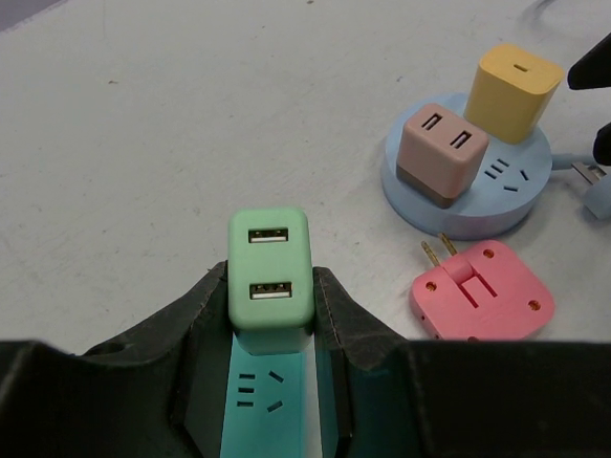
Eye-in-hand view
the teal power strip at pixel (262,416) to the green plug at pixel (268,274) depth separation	2.7 inches
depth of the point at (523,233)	10.3 inches
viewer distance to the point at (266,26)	15.5 inches
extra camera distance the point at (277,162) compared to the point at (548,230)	1.9 inches
